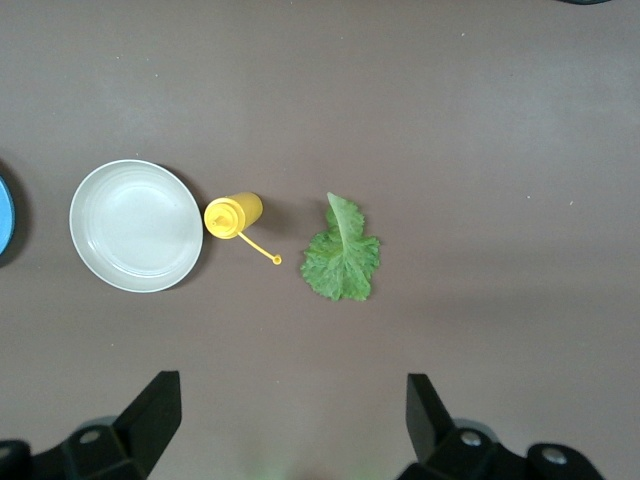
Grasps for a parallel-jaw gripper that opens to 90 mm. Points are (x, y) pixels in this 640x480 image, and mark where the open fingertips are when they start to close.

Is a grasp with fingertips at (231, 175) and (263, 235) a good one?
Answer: No

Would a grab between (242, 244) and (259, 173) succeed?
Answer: No

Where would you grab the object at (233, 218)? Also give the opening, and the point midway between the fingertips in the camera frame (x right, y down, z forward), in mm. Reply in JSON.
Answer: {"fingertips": [[215, 191], [243, 240]], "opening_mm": 67, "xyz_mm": [-110, -30, 459]}

